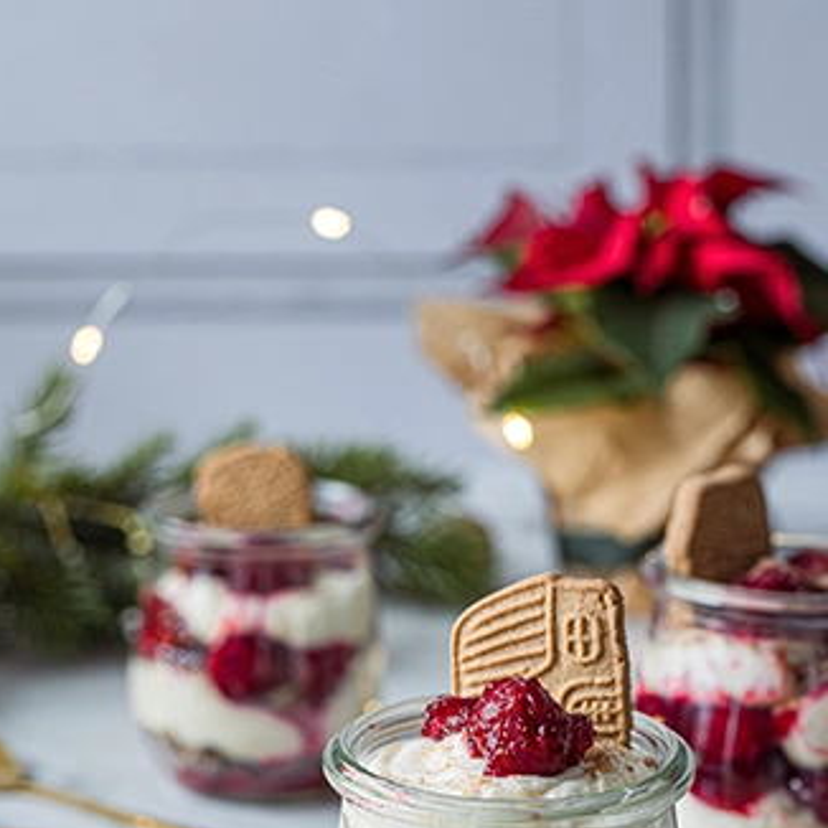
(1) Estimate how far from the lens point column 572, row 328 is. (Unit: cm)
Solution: 102.9 centimetres
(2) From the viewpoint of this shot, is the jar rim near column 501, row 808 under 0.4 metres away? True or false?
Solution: false
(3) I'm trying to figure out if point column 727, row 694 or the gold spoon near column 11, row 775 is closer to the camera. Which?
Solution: point column 727, row 694
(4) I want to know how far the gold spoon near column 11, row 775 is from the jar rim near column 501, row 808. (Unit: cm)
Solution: 35.2 centimetres
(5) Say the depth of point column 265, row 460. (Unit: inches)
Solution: 33.7 inches
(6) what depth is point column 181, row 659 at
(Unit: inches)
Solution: 33.6 inches
